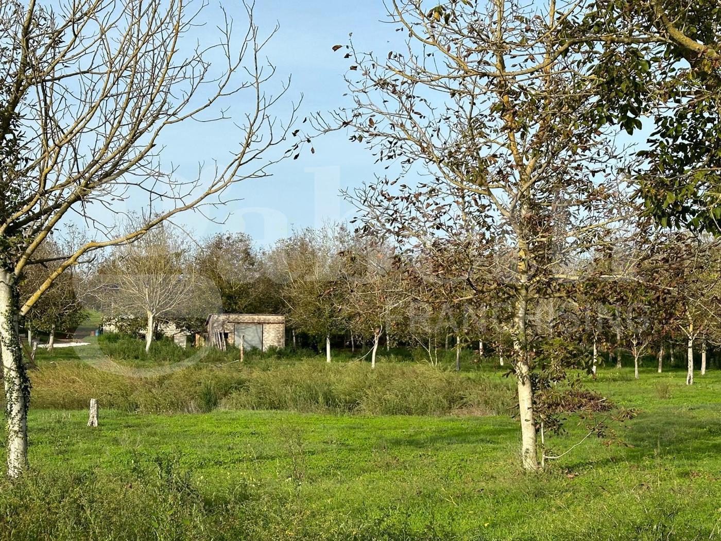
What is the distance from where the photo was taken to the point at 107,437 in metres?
13.6

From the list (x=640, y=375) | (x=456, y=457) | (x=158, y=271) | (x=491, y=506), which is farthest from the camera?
(x=158, y=271)

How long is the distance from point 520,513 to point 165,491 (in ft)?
12.8

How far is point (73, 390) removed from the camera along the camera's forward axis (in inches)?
798

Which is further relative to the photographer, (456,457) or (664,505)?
(456,457)

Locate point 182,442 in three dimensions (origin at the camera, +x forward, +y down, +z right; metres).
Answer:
(12.83, 3.28, -3.40)

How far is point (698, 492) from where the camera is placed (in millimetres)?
8086

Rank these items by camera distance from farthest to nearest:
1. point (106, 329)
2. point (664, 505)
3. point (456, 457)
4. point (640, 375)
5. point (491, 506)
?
point (106, 329)
point (640, 375)
point (456, 457)
point (491, 506)
point (664, 505)

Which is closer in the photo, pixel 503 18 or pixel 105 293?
pixel 503 18

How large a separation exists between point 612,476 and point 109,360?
23.0 meters

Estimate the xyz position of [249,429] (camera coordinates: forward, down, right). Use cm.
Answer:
(1478, 350, -245)

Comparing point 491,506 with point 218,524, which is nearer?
point 218,524

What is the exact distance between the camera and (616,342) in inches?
354

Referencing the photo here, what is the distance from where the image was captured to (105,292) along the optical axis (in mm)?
46656

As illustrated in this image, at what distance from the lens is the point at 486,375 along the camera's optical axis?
25828 mm

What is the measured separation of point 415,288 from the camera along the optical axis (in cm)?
918

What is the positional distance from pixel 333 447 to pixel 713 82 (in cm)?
909

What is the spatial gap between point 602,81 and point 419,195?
11.9 feet

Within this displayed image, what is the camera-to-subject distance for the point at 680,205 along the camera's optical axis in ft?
18.8

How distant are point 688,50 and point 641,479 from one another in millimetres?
5555

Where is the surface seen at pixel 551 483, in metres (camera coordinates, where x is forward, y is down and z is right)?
(8.56, 2.70, 2.43)

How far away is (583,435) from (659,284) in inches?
283

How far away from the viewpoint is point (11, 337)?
22.3 feet
